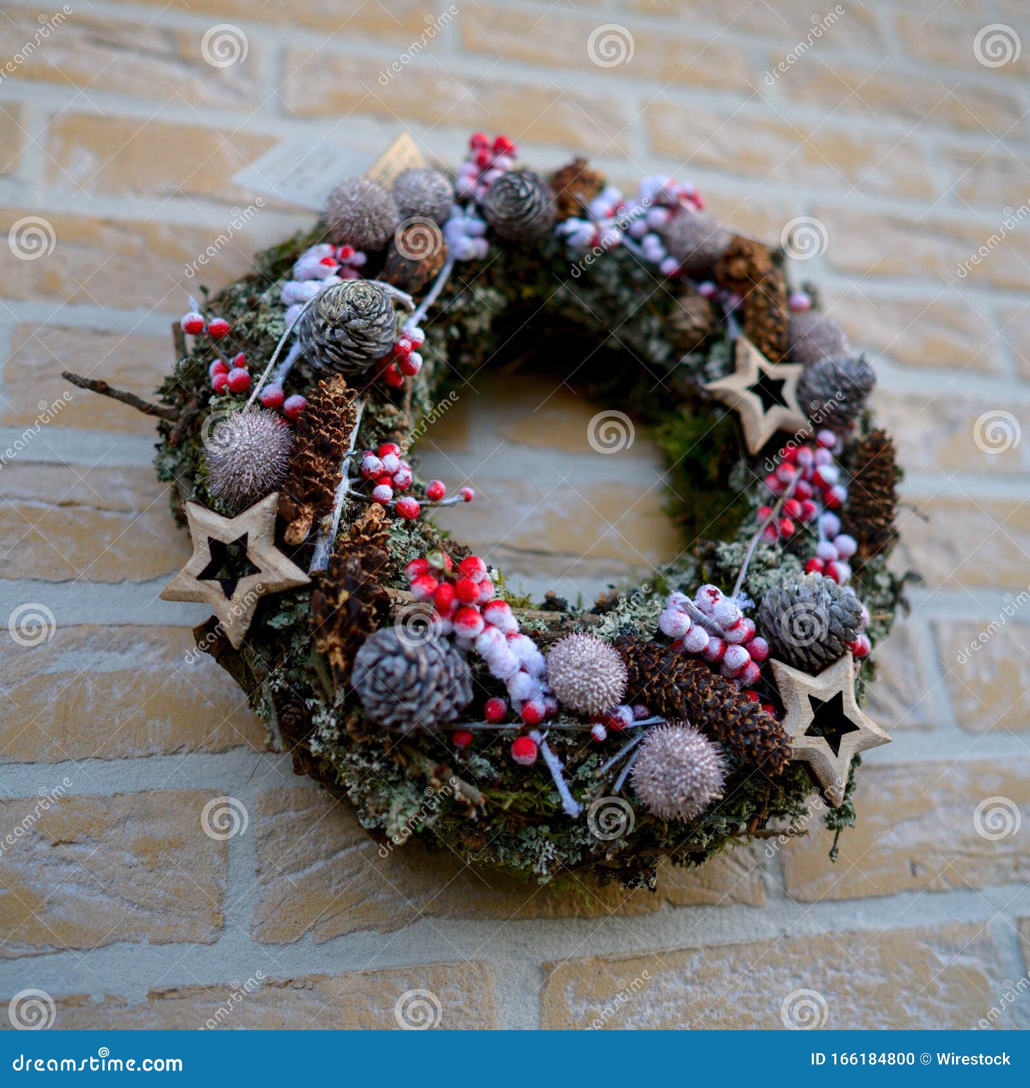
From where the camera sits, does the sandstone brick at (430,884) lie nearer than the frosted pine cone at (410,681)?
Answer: No.
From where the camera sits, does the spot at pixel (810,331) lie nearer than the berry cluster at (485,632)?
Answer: No.
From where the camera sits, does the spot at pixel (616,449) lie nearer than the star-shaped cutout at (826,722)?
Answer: No.
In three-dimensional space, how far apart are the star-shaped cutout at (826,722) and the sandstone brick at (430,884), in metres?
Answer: About 0.171 metres.
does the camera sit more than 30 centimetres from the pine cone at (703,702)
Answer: Yes.
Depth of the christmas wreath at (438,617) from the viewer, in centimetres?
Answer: About 53.3 centimetres.
